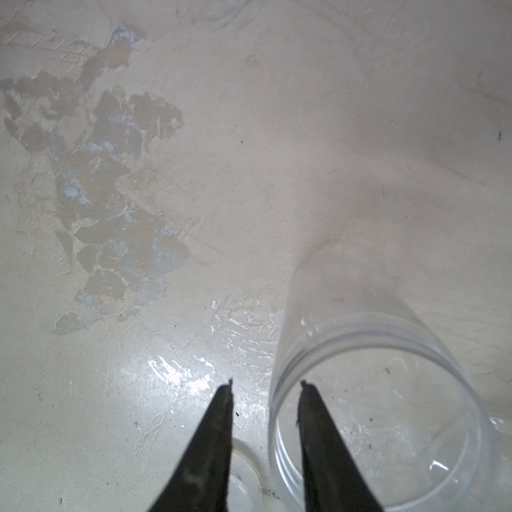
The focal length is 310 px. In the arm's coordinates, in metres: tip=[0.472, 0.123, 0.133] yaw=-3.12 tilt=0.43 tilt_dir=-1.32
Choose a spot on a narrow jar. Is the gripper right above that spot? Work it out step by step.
Narrow jar: at (375, 390)
Spot straight below the gripper: (286, 305)
Error right in the picture: about 0.059 m
Error up in the picture: about -0.050 m
Picture right, in the arm's axes = (cos(yaw), sin(yaw)) = (cos(-3.12), sin(-3.12)) = (-1.000, -0.022)
Picture up, in the arm's axes = (-sin(yaw), cos(yaw)) = (0.022, -1.000)
Move = error right * picture right + error up * picture up = 0.059 * (-1.000, -0.022) + (-0.050) * (0.022, -1.000) = (-0.060, 0.049) m
Target = tip + move = (0.472, 0.123) + (-0.060, 0.049) = (0.412, 0.172) m
Distance to move = sqrt((-0.060)^2 + 0.049^2) = 0.077 m
Lined up (within 0.02 m)? 0.077 >= 0.02, so no
